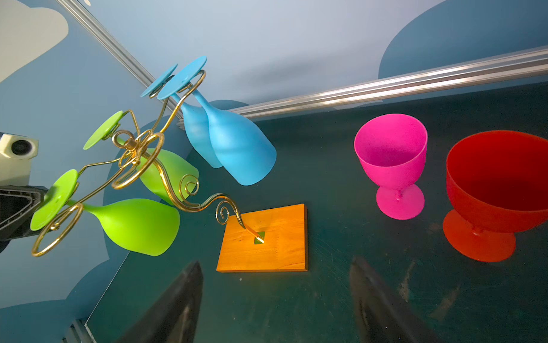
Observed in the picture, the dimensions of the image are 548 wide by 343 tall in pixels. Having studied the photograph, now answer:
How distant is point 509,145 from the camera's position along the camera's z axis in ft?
0.694

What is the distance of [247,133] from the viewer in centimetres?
28.4

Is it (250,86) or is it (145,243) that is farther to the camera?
(250,86)

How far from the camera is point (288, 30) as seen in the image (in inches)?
17.26

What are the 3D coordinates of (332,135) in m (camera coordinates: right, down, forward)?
(0.154, -0.091, 0.529)

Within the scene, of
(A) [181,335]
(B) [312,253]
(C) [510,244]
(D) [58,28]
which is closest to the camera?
(A) [181,335]

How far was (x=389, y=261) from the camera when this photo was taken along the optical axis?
0.340 metres

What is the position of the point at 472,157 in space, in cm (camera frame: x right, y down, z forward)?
(22.6, -1.5, 23.1)

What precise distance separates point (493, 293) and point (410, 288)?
0.090 m

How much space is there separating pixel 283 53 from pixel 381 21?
22.0cm

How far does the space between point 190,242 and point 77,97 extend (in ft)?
1.860

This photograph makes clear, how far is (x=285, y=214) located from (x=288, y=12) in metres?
0.408

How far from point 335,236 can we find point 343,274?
61mm

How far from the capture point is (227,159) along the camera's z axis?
0.957ft

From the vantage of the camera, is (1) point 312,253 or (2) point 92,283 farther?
(2) point 92,283

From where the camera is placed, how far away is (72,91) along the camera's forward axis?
610 millimetres

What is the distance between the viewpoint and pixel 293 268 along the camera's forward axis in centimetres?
39.0

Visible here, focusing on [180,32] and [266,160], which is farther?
[180,32]

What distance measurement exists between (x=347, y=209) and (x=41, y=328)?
911mm

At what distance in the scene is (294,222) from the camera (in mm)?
436

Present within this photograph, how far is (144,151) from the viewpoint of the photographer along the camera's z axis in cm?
23.9

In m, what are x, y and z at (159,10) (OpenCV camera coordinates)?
(-0.306, -0.399, 0.502)

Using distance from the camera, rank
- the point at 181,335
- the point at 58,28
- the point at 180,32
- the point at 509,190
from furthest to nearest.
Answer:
1. the point at 58,28
2. the point at 180,32
3. the point at 509,190
4. the point at 181,335
